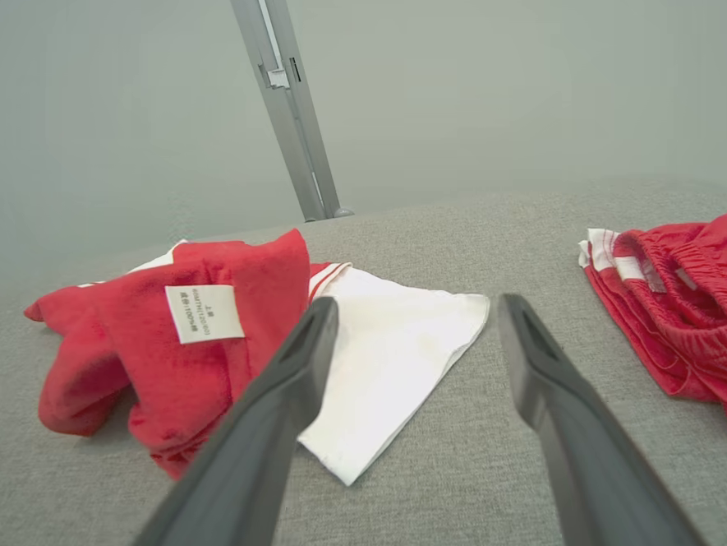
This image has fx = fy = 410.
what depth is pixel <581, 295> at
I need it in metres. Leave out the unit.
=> 0.26
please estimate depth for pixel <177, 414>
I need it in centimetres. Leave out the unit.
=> 18
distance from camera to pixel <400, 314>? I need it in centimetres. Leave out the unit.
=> 27
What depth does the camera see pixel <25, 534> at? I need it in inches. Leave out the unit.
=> 8
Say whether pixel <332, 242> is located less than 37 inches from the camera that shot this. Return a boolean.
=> True
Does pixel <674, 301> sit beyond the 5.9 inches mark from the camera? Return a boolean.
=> True
